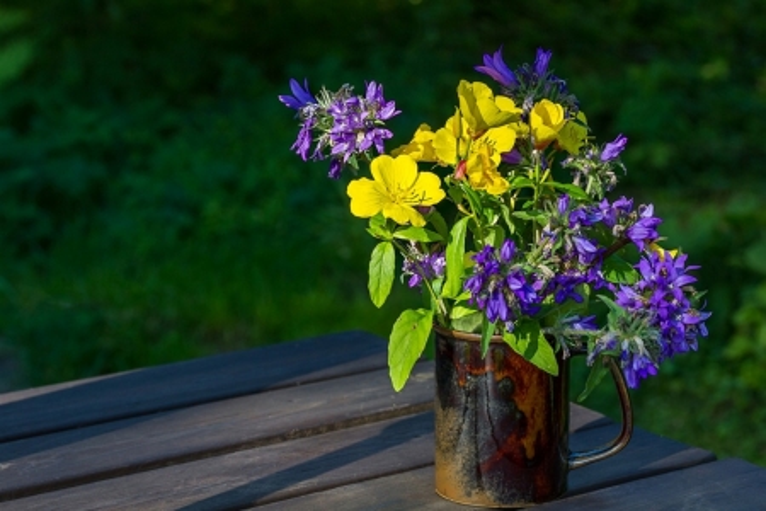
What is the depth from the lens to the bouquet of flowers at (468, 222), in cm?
145.2
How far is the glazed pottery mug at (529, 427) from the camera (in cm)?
148.4
